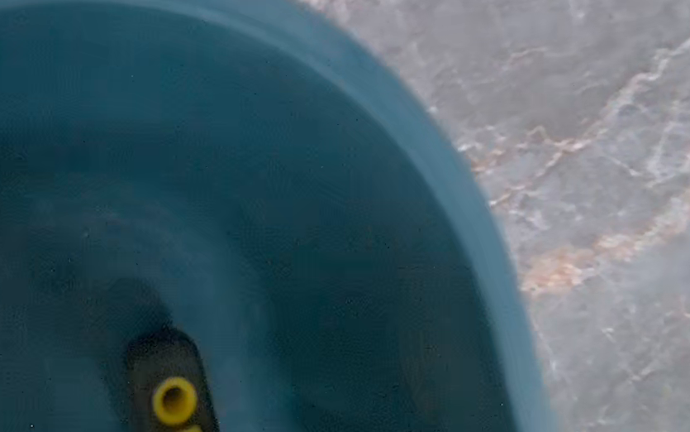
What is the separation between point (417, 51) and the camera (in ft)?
0.499

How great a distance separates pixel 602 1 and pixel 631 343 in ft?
0.298

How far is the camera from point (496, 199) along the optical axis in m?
0.162

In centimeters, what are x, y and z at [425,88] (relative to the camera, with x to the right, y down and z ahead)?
(1.8, -2.9, 15.2)

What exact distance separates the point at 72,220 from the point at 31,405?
0.036 meters

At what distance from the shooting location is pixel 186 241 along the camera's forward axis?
112mm

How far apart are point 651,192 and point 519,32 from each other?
6.1 centimetres

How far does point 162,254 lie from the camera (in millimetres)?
110

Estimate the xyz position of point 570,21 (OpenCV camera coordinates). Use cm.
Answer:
(5.8, -4.8, 17.8)

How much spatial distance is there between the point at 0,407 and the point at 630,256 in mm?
173

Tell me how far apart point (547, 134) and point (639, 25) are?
0.147ft

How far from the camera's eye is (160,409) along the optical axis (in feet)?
0.313

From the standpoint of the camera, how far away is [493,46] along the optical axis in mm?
164

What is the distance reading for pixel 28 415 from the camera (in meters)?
0.095

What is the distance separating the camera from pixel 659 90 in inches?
7.61

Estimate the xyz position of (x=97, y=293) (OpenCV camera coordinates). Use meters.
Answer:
(-0.050, 0.014, 0.103)

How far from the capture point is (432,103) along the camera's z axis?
153mm
